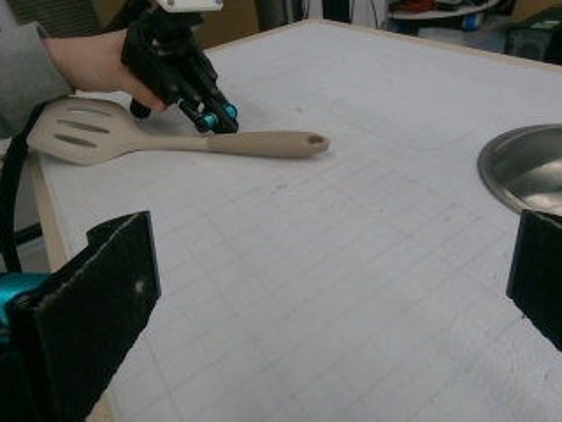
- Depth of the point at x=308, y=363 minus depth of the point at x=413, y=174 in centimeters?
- Around -10.8 cm
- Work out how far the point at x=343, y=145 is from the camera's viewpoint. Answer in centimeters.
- Around 34.6 cm
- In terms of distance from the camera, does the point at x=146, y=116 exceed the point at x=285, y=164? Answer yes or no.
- Yes
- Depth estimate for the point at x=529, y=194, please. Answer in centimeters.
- Around 25.5 cm
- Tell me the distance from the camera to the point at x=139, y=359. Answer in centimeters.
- Around 20.2 cm
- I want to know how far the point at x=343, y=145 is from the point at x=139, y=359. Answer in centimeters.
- Around 23.8 cm
